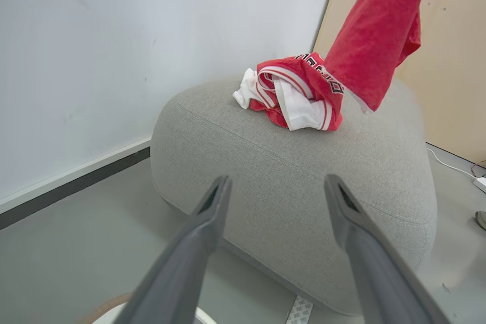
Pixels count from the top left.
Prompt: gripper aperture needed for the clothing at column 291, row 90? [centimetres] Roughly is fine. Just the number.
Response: 11

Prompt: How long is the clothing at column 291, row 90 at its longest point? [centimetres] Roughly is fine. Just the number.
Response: 19

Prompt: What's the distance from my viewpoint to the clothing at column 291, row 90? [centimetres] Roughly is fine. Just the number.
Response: 38

